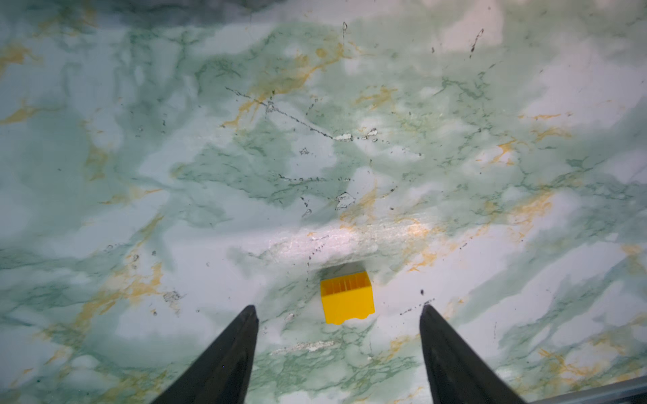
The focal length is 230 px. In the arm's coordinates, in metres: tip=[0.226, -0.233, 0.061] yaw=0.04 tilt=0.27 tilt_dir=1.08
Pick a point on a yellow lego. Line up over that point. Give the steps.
Yellow lego: pixel (347, 292)
Spot straight below the gripper: (322, 251)
Gap right in the image ~ 0.013 m
Gap up in the image ~ -0.019 m
Image right, in the arm's axes = (cos(yaw), sin(yaw)) = (cos(0.04), sin(0.04)) = (0.999, 0.040)
Image up, in the arm's axes = (-sin(yaw), cos(yaw)) = (-0.040, 0.999)
Move = gap right * image right + gap up * image up = 0.013 * (0.999, 0.040) + (-0.019) * (-0.040, 0.999) = (0.014, -0.018) m
New position = tip + move = (0.226, -0.233) + (0.014, -0.018) = (0.240, -0.251) m
Length of the move = sqrt(0.014**2 + (-0.018)**2) = 0.023 m
Lined up already (within 0.02 m)? 0.023 >= 0.02, so no
